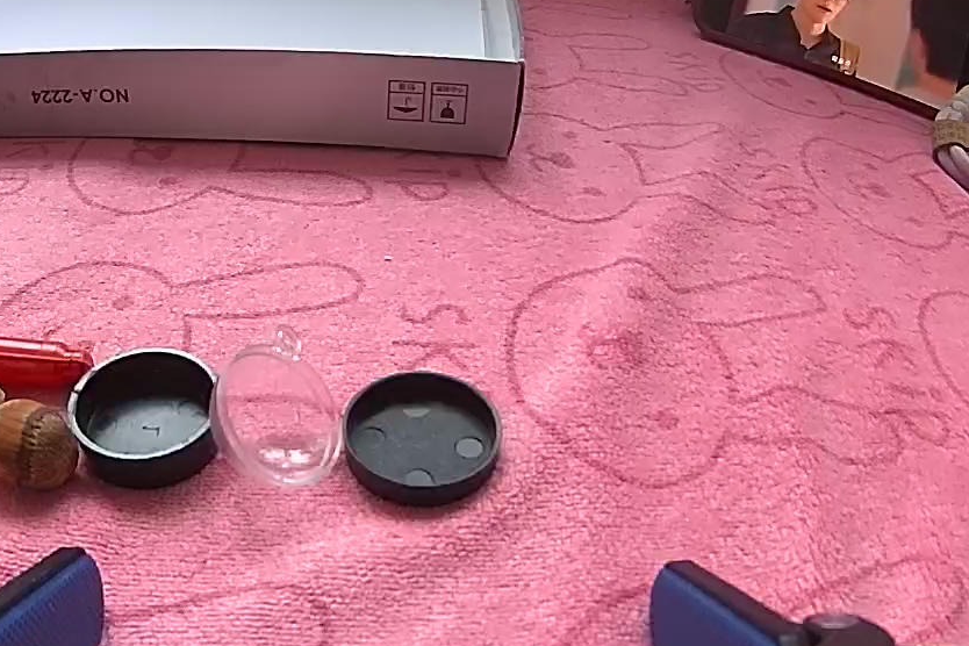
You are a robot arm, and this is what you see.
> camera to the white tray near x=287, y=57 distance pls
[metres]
0.270 metres
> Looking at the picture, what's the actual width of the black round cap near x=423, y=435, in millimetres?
34 millimetres
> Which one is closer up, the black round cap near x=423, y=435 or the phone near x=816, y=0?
the black round cap
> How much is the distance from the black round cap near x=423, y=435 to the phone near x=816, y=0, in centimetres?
35.2 centimetres
